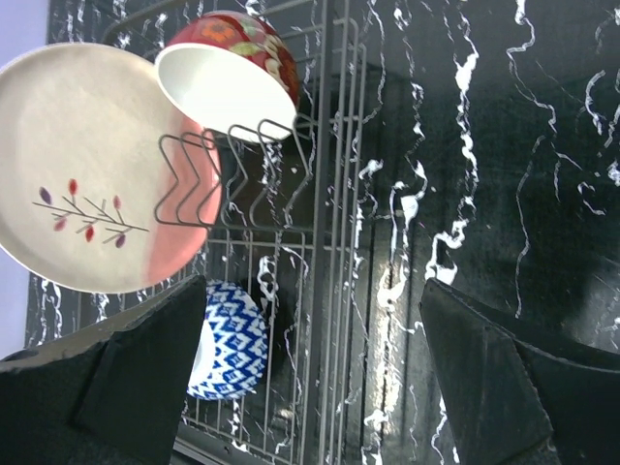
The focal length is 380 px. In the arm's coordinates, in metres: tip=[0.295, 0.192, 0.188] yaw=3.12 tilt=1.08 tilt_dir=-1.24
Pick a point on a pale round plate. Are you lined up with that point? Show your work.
Pale round plate: pixel (87, 111)
Spot straight below the gripper: (434, 280)
Gap right in the picture ≈ -0.232 m
Gap up in the picture ≈ 0.138 m
Picture right, in the arm's axes = (cos(yaw), sin(yaw)) = (cos(3.12), sin(3.12)) = (-1.000, 0.022)
Picture up, in the arm's axes = (-sin(yaw), cos(yaw)) = (-0.022, -1.000)
Move = gap right · picture right + gap up · picture up = -0.232 · (-1.000, 0.022) + 0.138 · (-0.022, -1.000) = (0.229, -0.143) m
Goal = tip + move = (0.295, 0.192) + (0.229, -0.143) = (0.524, 0.049) m
Distance to move = √(0.229² + (-0.143)²) = 0.270 m
Lined up (within 0.02 m)? 0.270 ≥ 0.02, so no
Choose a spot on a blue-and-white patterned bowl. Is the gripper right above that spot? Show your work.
Blue-and-white patterned bowl: pixel (231, 356)
Spot straight below the gripper: (434, 280)
Gap right in the picture ≈ -0.158 m
Gap up in the picture ≈ -0.063 m
Picture right, in the arm's axes = (cos(yaw), sin(yaw)) = (cos(3.12), sin(3.12)) = (-1.000, 0.022)
Picture up, in the arm's axes = (-sin(yaw), cos(yaw)) = (-0.022, -1.000)
Move = gap right · picture right + gap up · picture up = -0.158 · (-1.000, 0.022) + (-0.063) · (-0.022, -1.000) = (0.159, 0.060) m
Goal = tip + move = (0.295, 0.192) + (0.159, 0.060) = (0.454, 0.252) m
Distance to move = √(0.159² + 0.060²) = 0.170 m
Lined up (within 0.02 m)? 0.170 ≥ 0.02, so no
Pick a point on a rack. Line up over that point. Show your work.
Rack: pixel (283, 236)
Spot straight below the gripper: (434, 280)
Gap right in the picture ≈ -0.144 m
Gap up in the picture ≈ 0.043 m
Picture right, in the arm's axes = (cos(yaw), sin(yaw)) = (cos(3.12), sin(3.12)) = (-1.000, 0.022)
Picture up, in the arm's axes = (-sin(yaw), cos(yaw)) = (-0.022, -1.000)
Move = gap right · picture right + gap up · picture up = -0.144 · (-1.000, 0.022) + 0.043 · (-0.022, -1.000) = (0.143, -0.046) m
Goal = tip + move = (0.295, 0.192) + (0.143, -0.046) = (0.438, 0.146) m
Distance to move = √(0.143² + (-0.046)²) = 0.150 m
Already lined up (within 0.02 m)? 0.150 ≥ 0.02, so no
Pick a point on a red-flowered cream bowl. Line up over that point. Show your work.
Red-flowered cream bowl: pixel (227, 70)
Spot straight below the gripper: (434, 280)
Gap right in the picture ≈ -0.110 m
Gap up in the picture ≈ 0.154 m
Picture right, in the arm's axes = (cos(yaw), sin(yaw)) = (cos(3.12), sin(3.12)) = (-1.000, 0.022)
Picture up, in the arm's axes = (-sin(yaw), cos(yaw)) = (-0.022, -1.000)
Move = gap right · picture right + gap up · picture up = -0.110 · (-1.000, 0.022) + 0.154 · (-0.022, -1.000) = (0.107, -0.156) m
Goal = tip + move = (0.295, 0.192) + (0.107, -0.156) = (0.402, 0.036) m
Distance to move = √(0.107² + (-0.156)²) = 0.189 m
Already lined up (within 0.02 m)? 0.189 ≥ 0.02, so no
